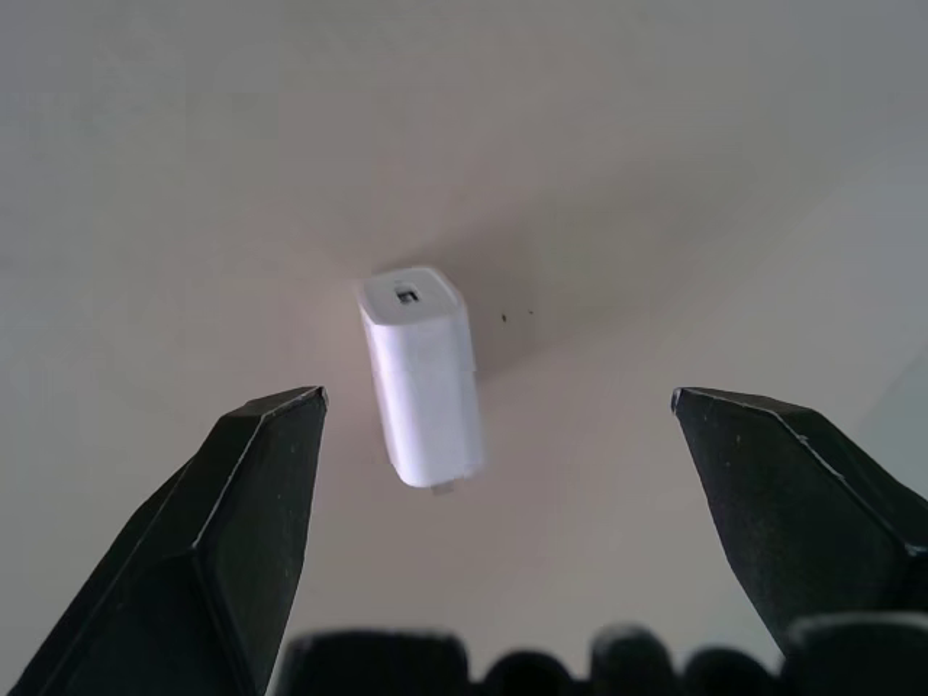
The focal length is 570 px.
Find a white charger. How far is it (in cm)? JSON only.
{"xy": [413, 312], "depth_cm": 13.8}
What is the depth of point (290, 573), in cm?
8.4
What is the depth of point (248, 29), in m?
0.125
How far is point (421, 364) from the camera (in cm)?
13.8
